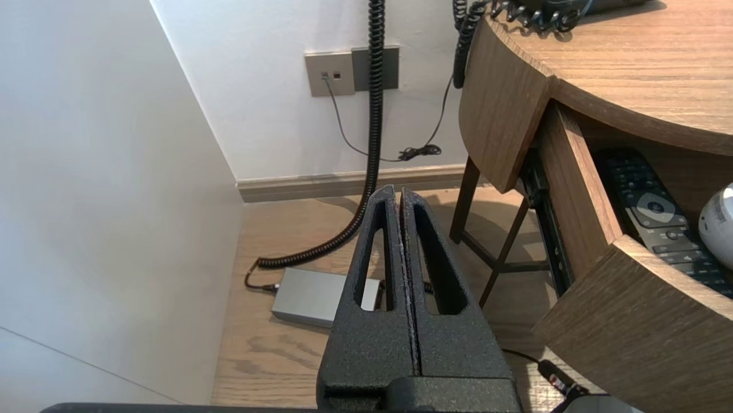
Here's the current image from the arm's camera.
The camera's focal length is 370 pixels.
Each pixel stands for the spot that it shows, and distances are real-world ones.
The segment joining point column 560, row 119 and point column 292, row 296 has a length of 555mm.
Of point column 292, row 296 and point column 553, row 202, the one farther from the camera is point column 292, row 296.
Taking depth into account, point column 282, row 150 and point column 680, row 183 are 675mm apart.
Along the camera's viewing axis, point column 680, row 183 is 364mm out.
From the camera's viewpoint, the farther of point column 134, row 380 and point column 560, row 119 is point column 134, row 380.
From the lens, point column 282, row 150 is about 812mm away.
